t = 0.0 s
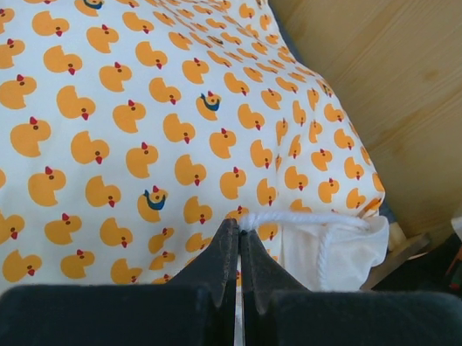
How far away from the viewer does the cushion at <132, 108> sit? 16.6 centimeters.
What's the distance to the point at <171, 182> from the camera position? 16.7 centimeters.
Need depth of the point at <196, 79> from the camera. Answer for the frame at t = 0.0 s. 18.4 centimeters.
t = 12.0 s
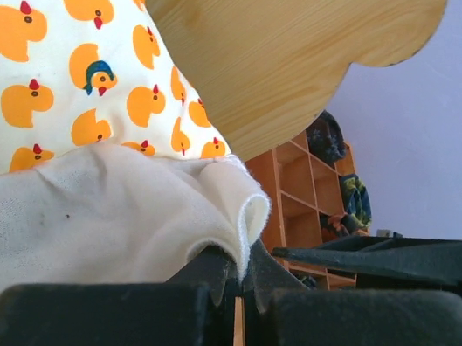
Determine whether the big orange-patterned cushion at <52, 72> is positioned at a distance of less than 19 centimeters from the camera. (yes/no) Yes.
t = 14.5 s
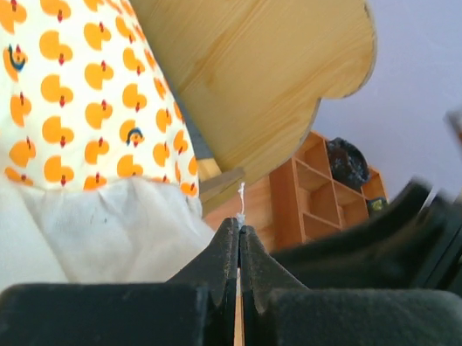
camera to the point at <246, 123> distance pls 30.8 centimeters.
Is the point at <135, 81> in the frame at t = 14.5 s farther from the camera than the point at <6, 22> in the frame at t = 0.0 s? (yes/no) Yes.
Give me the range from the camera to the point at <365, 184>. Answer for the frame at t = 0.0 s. 23.8 centimeters.
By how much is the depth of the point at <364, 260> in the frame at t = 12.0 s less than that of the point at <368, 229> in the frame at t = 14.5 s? 6.7 centimeters.
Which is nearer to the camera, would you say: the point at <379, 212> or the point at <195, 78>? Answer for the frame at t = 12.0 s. The point at <195, 78>.
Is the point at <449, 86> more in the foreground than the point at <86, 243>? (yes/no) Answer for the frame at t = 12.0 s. No.
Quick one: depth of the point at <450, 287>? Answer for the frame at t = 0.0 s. 24.4 centimeters.
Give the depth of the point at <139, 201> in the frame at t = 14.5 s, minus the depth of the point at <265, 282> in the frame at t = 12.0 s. 13.9 centimeters.
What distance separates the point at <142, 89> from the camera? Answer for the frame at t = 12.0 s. 14.4 centimeters.
